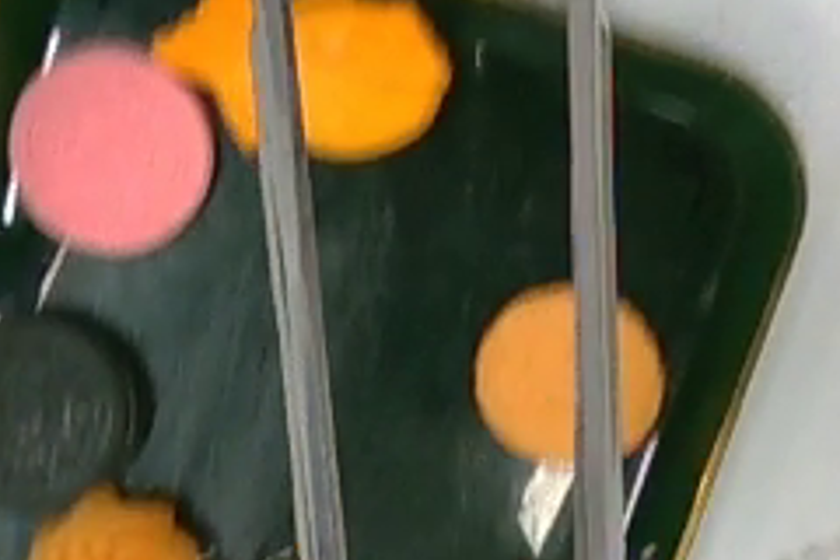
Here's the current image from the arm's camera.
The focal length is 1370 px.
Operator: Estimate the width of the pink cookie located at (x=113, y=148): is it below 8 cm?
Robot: yes
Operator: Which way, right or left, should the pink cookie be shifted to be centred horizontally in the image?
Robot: right
